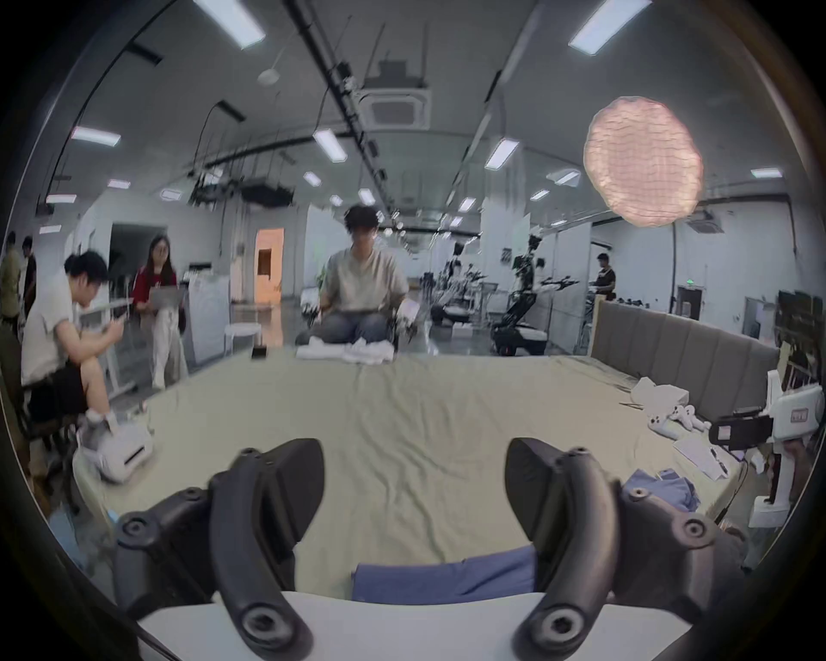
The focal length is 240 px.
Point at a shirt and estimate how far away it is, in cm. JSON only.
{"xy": [357, 285], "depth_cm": 150.2}
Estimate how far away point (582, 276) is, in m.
2.570
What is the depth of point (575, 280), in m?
2.701
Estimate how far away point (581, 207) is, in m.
6.729
